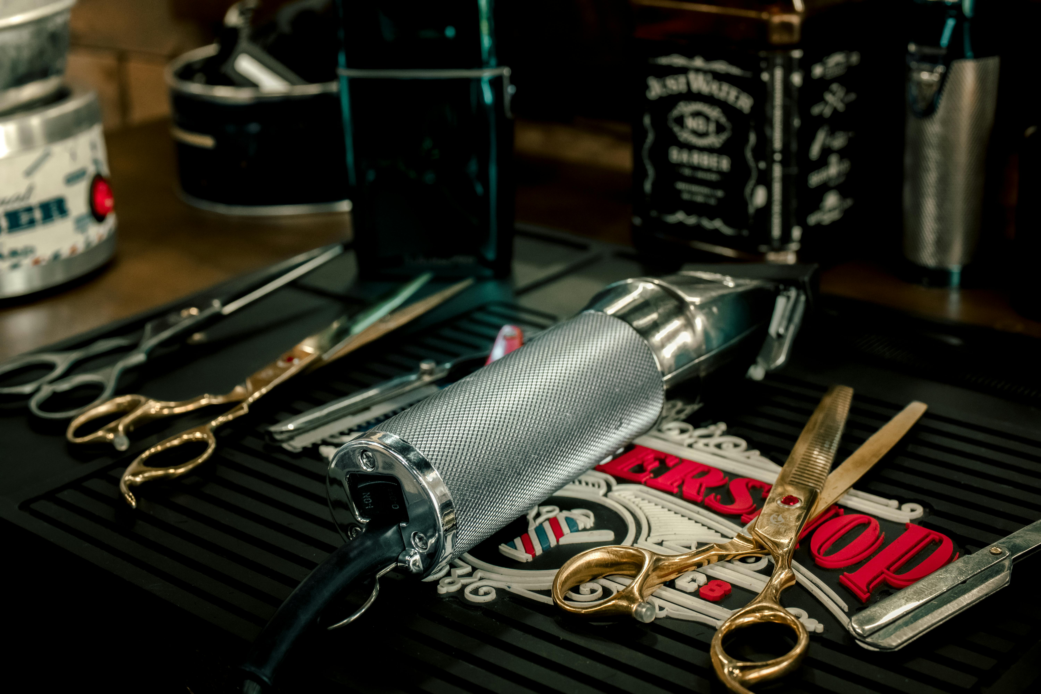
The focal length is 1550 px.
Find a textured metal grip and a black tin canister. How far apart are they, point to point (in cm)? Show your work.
Textured metal grip: pixel (534, 419), depth ≈ 55.1 cm
Black tin canister: pixel (256, 144), depth ≈ 81.8 cm
Offset across the image ≈ 19.6 cm
Depth offset = 81.8 - 55.1 = 26.7 cm
Straight-line distance = sqrt(offset across the image^2 + depth offset^2) = sqrt(19.6^2 + 26.7^2) = 33.1 cm
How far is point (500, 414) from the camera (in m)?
0.55
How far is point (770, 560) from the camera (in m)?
0.54
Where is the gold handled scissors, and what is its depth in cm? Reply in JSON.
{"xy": [237, 394], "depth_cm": 63.8}
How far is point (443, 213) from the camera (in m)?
0.74
